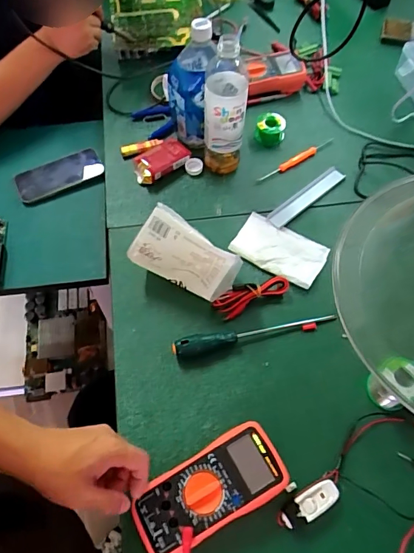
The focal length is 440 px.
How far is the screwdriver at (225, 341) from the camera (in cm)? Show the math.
Opposite edges: (172, 353), (335, 314)
Real size across the line of sight ≈ 22.9 cm
Size in the image = √((335 - 172)² + (353 - 314)²) = 168 px
Distance from the camera = focal length · real size / size in the image = 440 · 22.9 / 168 = 60.0 cm
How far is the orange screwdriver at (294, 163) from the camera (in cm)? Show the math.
Opposite edges: (258, 182), (332, 140)
Real size across the line of sight ≈ 14.9 cm
Size in the image = √((332 - 258)² + (182 - 140)²) = 85 px
Distance from the camera = focal length · real size / size in the image = 440 · 14.9 / 85 = 77.1 cm
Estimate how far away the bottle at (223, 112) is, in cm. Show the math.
Opposite edges: (229, 34), (222, 175)
Real size across the line of sight ≈ 21.8 cm
Size in the image = √((229 - 222)² + (175 - 34)²) = 141 px
Distance from the camera = focal length · real size / size in the image = 440 · 21.8 / 141 = 68.0 cm
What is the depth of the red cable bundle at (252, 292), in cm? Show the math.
Opposite edges: (217, 311), (285, 278)
Real size across the line of sight ≈ 10.9 cm
Size in the image = √((285 - 217)² + (311 - 278)²) = 76 px
Distance from the camera = focal length · real size / size in the image = 440 · 10.9 / 76 = 63.1 cm
